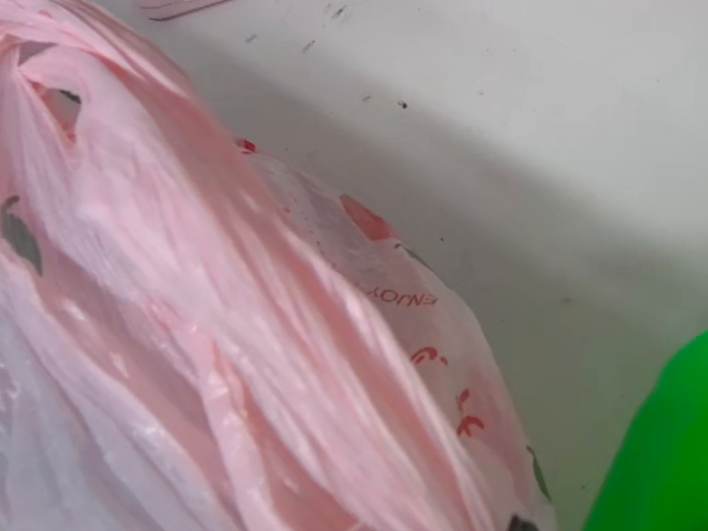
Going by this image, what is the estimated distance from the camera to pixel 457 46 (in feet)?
1.30

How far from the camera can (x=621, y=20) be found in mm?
385

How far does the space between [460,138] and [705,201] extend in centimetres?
14.6

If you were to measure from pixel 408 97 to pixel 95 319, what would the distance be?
0.934 feet

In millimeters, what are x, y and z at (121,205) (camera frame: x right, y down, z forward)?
(-39, -11, 118)

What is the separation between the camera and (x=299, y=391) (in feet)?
0.33

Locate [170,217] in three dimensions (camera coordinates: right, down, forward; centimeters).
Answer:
(-3.0, -0.8, 11.3)

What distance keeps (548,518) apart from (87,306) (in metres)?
0.10

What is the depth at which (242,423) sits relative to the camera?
4.25 inches

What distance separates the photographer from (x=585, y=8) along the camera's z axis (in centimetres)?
39.7

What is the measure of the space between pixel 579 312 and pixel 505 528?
223 millimetres

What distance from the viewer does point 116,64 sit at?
0.441 ft

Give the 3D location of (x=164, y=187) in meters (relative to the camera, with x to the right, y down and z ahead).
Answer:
(-0.031, -0.013, 0.114)

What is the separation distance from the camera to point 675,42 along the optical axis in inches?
14.45

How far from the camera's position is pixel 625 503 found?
161mm

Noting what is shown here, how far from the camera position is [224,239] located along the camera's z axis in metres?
0.11

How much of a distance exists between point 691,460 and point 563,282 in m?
0.13
